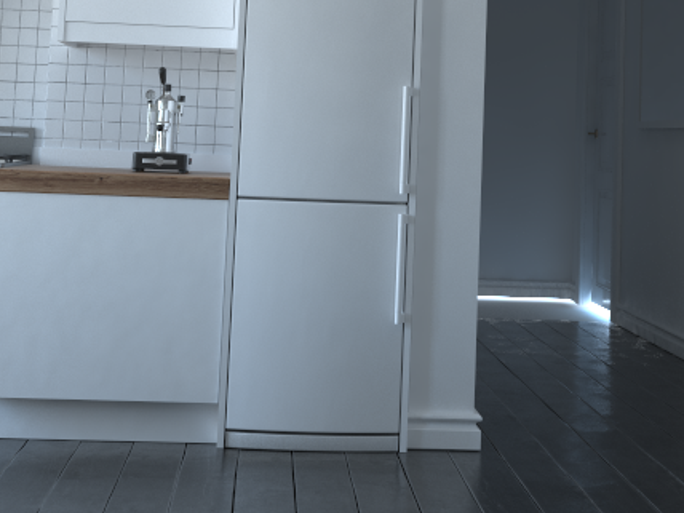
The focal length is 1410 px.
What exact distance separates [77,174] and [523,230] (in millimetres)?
5469

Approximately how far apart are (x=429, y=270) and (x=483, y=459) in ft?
2.08

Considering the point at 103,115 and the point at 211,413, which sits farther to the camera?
the point at 103,115

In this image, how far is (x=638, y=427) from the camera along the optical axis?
17.8 ft

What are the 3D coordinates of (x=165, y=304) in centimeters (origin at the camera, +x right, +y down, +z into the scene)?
(-58, 15, 479)

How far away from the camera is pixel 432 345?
4.92m

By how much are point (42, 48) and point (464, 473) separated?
2.34 meters

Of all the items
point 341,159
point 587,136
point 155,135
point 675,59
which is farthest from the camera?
point 587,136

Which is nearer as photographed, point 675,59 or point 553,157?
point 675,59

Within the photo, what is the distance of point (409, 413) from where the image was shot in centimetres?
492

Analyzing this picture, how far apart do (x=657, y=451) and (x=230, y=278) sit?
1590 mm

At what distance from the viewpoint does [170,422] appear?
489 centimetres

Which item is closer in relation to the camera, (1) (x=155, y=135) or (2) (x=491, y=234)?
(1) (x=155, y=135)

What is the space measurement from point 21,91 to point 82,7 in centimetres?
67

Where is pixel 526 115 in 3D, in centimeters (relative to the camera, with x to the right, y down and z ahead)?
(128, -96, 971)

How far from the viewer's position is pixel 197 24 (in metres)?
5.03

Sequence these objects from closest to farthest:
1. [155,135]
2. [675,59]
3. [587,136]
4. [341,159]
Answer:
[341,159], [155,135], [675,59], [587,136]

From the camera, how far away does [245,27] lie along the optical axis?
4.84 meters

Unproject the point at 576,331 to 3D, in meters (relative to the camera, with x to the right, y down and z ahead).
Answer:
(1.32, 0.41, 8.13)

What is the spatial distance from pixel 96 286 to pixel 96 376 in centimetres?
29

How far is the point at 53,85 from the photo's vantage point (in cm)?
539

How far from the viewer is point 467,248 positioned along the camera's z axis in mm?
4899

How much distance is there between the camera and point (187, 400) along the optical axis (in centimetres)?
482
